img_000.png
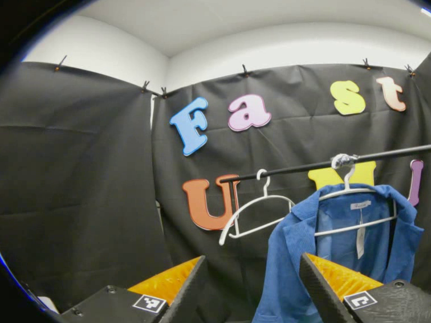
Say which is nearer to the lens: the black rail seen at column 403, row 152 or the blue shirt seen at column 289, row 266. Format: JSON {"answer": "black rail"}
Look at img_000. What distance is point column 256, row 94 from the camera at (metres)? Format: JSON {"answer_m": 0.91}
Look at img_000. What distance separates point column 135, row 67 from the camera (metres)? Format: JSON {"answer_m": 1.47}
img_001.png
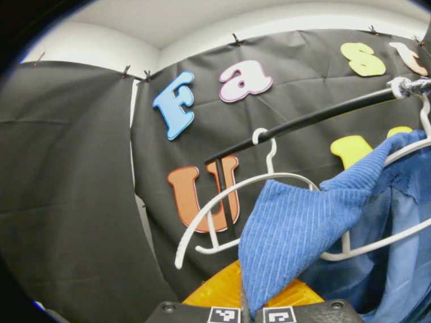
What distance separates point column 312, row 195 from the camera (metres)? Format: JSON {"answer_m": 0.11}
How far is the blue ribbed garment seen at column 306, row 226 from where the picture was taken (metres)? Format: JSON {"answer_m": 0.09}
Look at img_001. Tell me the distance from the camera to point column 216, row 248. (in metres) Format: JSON {"answer_m": 0.20}
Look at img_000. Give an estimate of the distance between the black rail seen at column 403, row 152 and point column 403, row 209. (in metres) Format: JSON {"answer_m": 0.14}
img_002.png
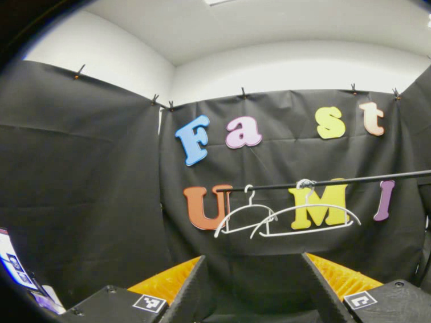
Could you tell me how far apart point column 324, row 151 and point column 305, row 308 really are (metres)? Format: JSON {"answer_m": 0.98}
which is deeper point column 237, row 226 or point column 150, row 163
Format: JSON {"answer": "point column 150, row 163"}
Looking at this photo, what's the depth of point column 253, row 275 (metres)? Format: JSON {"answer_m": 0.70}
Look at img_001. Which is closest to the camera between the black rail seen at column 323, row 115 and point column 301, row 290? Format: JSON {"answer": "point column 301, row 290"}
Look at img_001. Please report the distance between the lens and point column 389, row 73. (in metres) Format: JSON {"answer_m": 0.40}
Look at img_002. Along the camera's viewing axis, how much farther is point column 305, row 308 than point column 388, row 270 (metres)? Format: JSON {"answer_m": 0.15}
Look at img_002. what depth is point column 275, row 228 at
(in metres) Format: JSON {"answer_m": 0.74}
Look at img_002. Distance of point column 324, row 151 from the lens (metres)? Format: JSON {"answer_m": 0.75}
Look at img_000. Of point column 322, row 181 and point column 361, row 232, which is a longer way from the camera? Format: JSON {"answer": "point column 322, row 181"}
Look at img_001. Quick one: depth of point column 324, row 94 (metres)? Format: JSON {"answer_m": 0.53}
